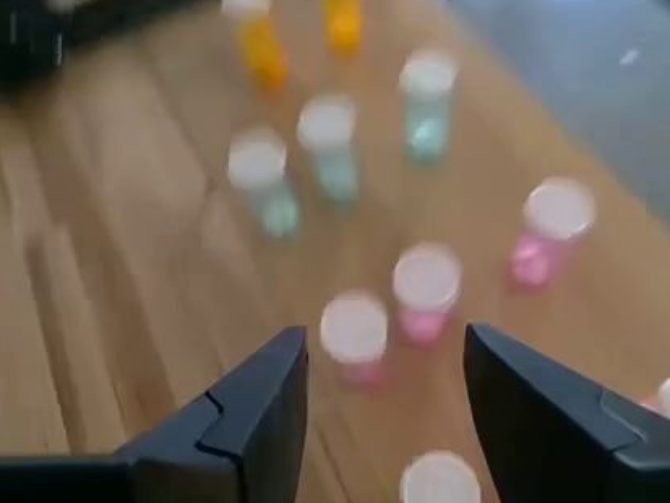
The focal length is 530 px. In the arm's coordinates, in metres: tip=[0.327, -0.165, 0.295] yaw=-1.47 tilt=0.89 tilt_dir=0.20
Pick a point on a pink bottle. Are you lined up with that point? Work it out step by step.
Pink bottle: at (558, 205)
Where the gripper would land if lowered straight down: (405, 462)
Offset right in the image: about 0.069 m
Offset up in the image: about 0.090 m
Image right, in the arm's axes = (cos(yaw), sin(yaw)) = (cos(-1.47), sin(-1.47)) = (0.101, -0.995)
Image up, in the arm's axes = (-sin(yaw), cos(yaw)) = (0.995, 0.101)
Move = offset right * image right + offset up * image up = 0.069 * (0.101, -0.995) + 0.090 * (0.995, 0.101) = (0.097, -0.060) m
New position = tip + move = (0.327, -0.165) + (0.097, -0.060) = (0.424, -0.225) m
Distance to move = sqrt(0.097^2 + (-0.060)^2) = 0.114 m
Lined up (within 0.02 m)? 0.114 >= 0.02, so no
